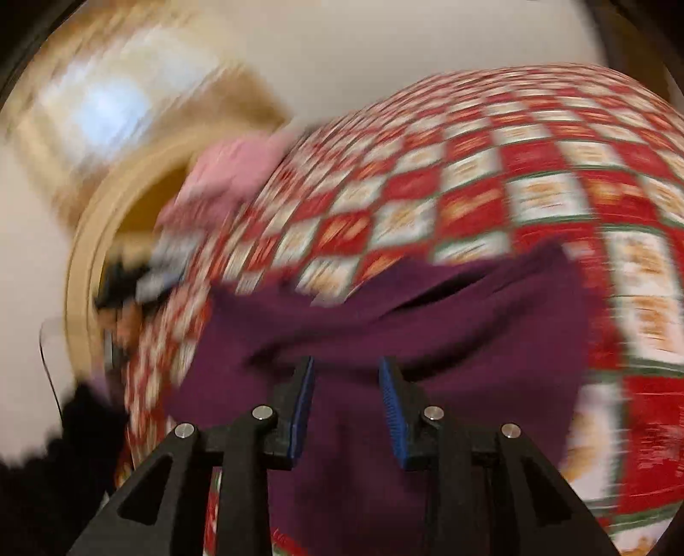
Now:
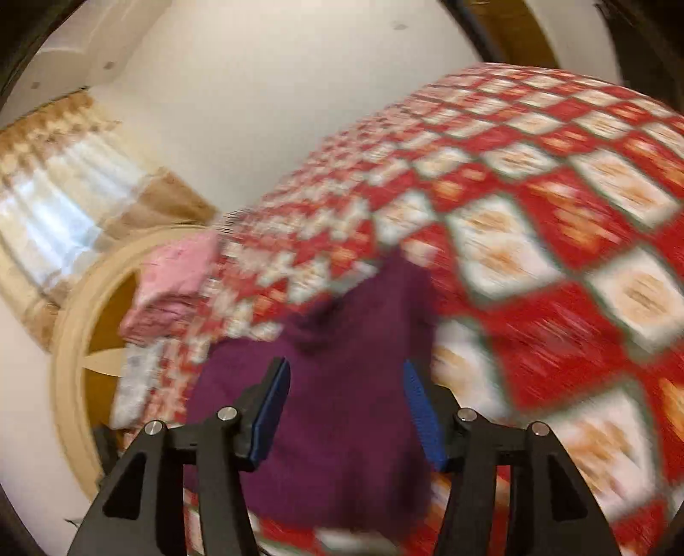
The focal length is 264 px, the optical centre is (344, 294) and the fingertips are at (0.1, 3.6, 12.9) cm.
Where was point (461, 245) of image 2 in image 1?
[619, 274]
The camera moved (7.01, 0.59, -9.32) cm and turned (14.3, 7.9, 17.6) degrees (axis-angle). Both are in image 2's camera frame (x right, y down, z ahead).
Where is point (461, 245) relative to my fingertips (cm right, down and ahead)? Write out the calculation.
Match in image 1: (619, 274)
Lens distortion: too large to triangulate
Depth ≈ 25.1 cm
Right of the camera ≈ 12.1 cm
Down from the camera ≈ -5.1 cm
Offset = (right, down, depth) − fingertips = (12.1, -5.1, 25.1) − (0.1, 3.6, 12.9) = (12.0, -8.7, 12.2) cm
Is that point where the fingertips would close? no
